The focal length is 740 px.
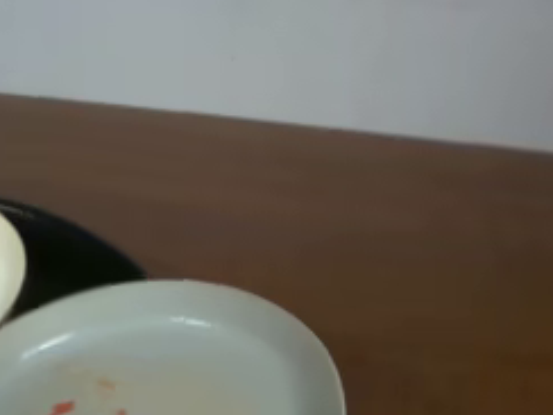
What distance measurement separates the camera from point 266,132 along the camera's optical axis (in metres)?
0.63

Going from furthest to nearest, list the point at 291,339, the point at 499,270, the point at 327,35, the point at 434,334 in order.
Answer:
the point at 327,35
the point at 499,270
the point at 434,334
the point at 291,339

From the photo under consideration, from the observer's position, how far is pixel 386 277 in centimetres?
46.6

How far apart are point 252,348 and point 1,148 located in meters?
0.32

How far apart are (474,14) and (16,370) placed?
441 millimetres

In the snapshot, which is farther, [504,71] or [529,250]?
[504,71]

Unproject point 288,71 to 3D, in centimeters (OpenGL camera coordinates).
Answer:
(0.7, 11.3, -62.5)

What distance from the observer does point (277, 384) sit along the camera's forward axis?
318 mm

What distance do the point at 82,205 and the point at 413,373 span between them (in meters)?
0.25

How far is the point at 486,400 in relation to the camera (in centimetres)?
38.2

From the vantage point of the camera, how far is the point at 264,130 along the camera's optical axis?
63.5 centimetres

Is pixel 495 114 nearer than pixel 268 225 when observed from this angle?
No

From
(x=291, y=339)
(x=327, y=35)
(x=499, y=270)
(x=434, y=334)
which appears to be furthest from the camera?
(x=327, y=35)

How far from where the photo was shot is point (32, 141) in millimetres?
576

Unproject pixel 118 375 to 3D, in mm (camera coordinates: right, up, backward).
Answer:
(-74, -78, -332)

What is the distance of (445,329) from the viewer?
0.43 meters

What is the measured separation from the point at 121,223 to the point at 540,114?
360mm

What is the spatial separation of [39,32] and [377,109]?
0.29 meters

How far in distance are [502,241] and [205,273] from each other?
0.21 meters

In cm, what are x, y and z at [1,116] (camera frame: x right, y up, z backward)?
(-23.6, 7.8, -60.8)

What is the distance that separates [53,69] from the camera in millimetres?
633

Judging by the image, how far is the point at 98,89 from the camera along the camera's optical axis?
64.0 centimetres

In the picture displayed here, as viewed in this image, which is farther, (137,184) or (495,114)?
(495,114)
